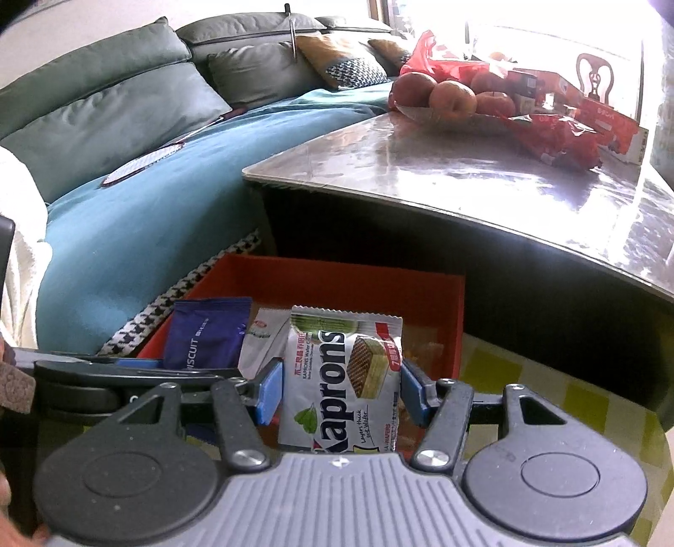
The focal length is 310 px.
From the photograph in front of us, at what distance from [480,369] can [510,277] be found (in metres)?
0.096

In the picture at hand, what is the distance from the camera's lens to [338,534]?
0.039 metres

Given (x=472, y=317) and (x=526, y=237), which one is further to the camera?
(x=472, y=317)

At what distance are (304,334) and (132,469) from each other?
9.1 centimetres

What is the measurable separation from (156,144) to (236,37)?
61.3 cm

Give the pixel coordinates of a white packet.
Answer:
(263, 341)

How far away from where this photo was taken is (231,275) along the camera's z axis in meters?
0.368

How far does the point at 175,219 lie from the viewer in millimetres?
315

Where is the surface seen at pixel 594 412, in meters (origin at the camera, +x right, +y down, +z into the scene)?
(0.246, 0.114, 0.219)

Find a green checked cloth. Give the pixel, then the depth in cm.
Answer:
[590,404], 22.6 cm

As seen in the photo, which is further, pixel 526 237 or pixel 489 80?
pixel 489 80

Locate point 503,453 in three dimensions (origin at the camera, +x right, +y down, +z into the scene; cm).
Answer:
(3.4, 3.3, 5.5)

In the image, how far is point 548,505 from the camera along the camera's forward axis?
0.124 feet

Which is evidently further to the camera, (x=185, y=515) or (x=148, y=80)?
(x=148, y=80)

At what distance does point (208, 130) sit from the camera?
64.2 centimetres

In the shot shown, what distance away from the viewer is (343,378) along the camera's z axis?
123mm

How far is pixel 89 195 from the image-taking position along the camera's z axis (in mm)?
458

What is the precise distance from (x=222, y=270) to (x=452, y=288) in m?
0.255

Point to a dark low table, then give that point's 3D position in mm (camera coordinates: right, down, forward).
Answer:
(485, 177), at (147, -123, 287)

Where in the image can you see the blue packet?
(207, 339)

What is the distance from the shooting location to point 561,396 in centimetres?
24.1
